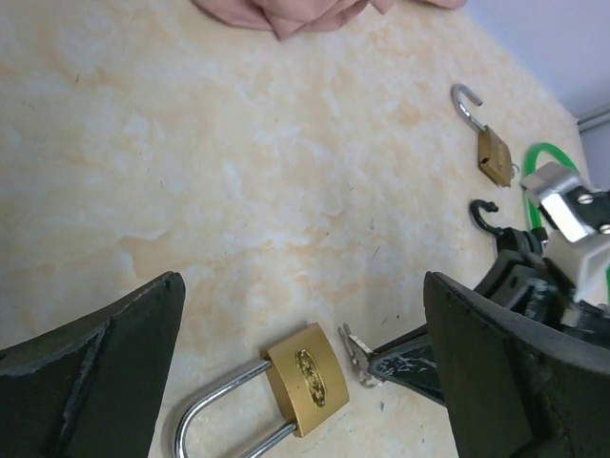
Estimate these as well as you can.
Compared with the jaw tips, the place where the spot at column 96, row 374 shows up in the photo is lower.
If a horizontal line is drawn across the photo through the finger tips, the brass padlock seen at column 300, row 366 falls below it.
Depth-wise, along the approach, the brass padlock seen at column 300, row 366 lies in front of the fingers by 1.8 centimeters.
